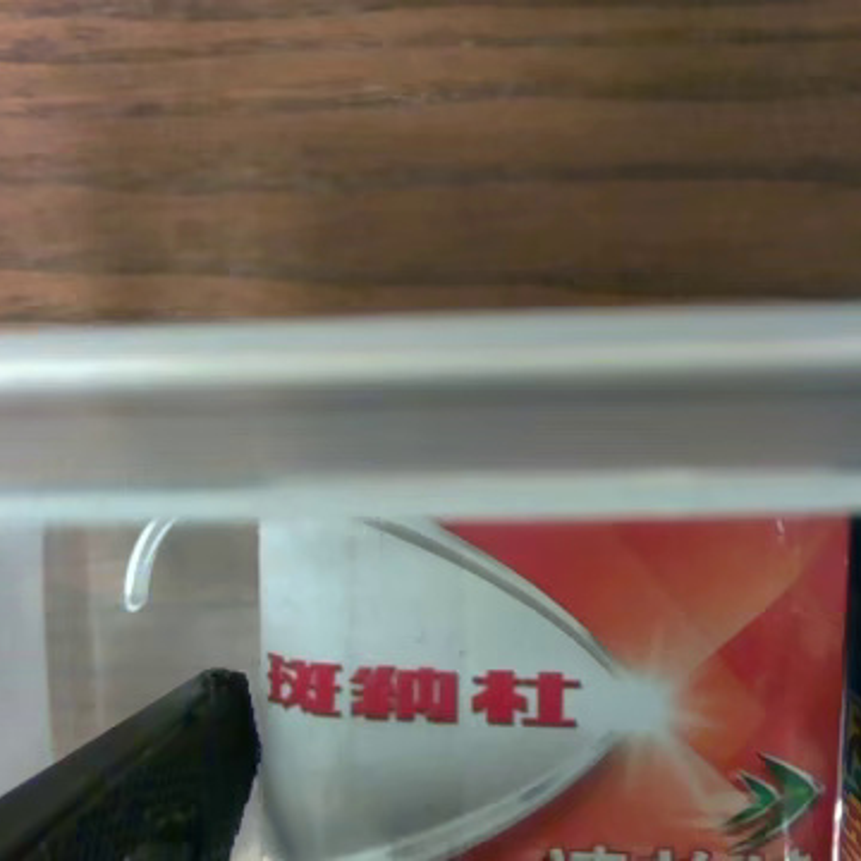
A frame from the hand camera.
How should I move — left/right, up/down — so the gripper aims at the red box at x=560, y=608, in centimetres? Just the number. Positive means right and up. [+0, +2]
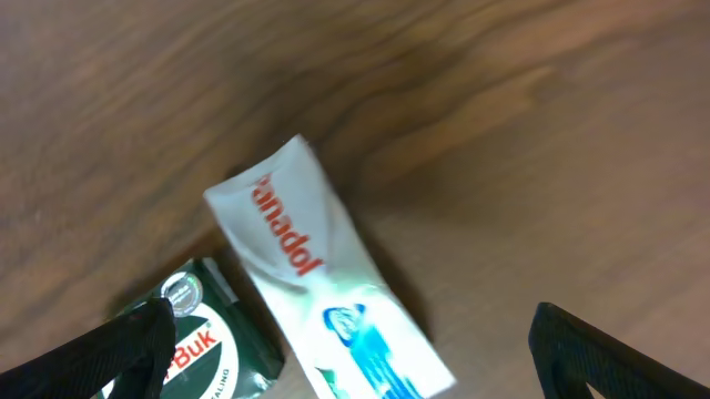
How should I move — left/right, up/down — so the gripper aims at the green pack at x=211, y=344, in centimetres? Just the number. Count right and up as positive. [-6, -4]
